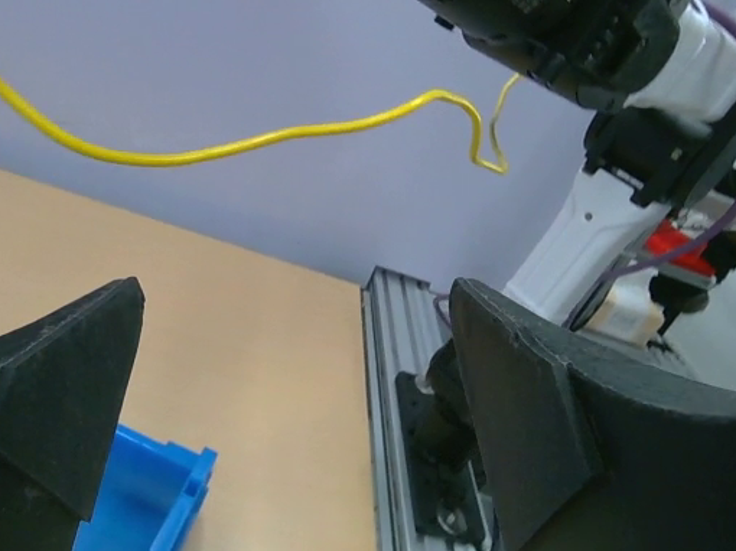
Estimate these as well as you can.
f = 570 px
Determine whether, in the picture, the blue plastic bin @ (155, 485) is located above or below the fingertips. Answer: Below.
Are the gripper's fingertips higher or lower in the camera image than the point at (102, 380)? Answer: Higher.
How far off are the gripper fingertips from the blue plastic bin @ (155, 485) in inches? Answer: 14.0 inches.
